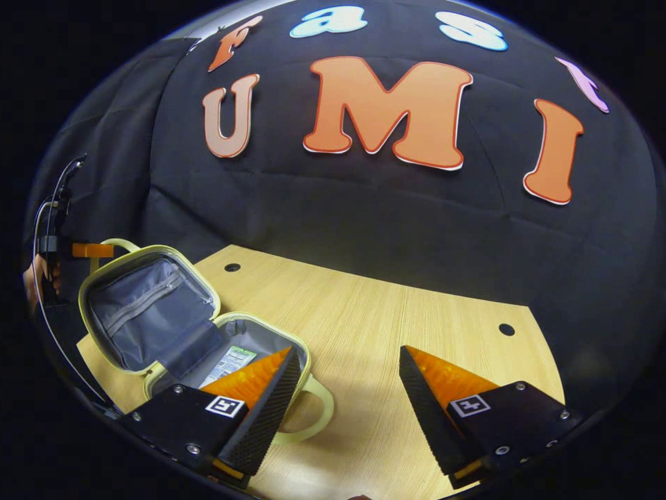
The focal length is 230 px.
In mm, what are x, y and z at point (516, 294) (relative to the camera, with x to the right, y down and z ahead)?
(562, 151, 510)

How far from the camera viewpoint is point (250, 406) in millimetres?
74

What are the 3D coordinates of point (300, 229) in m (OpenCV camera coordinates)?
(-0.101, -0.072, 0.692)

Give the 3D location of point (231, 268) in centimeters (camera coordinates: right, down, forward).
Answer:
(-35.0, 6.8, 71.6)

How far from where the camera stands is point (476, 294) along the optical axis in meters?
0.569

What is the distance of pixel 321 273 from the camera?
0.712 metres

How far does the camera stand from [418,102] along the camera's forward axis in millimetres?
363

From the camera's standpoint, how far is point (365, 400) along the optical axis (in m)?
0.306

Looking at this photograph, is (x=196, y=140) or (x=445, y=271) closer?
(x=445, y=271)

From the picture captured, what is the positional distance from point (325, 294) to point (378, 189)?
1.132 ft

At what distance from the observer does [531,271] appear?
1.501ft

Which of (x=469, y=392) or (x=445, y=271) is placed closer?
(x=469, y=392)

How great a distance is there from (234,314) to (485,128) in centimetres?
69.9

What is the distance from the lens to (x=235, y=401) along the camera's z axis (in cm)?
7.1

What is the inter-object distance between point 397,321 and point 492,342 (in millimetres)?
266

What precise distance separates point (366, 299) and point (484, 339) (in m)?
0.343

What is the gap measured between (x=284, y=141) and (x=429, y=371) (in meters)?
0.636

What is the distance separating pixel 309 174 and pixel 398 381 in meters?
0.589

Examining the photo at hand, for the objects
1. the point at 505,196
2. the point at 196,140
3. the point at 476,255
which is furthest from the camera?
the point at 196,140

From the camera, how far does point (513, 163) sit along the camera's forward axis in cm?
35.3

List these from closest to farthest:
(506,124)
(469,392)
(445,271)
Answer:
(469,392)
(506,124)
(445,271)

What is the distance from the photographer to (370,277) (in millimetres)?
692

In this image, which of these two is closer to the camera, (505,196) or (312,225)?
(505,196)
